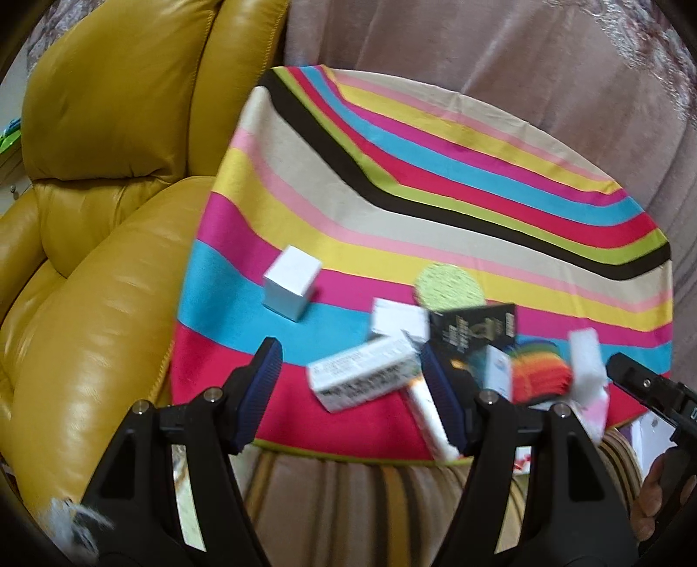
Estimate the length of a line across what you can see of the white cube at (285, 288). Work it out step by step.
True size ≈ 5.6 cm
Edges: (274, 311), (304, 252)
Size in pixels = √((304 − 274)² + (311 − 252)²) = 66 px
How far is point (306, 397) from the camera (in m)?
0.184
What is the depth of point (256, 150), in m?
0.222
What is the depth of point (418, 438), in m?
0.171
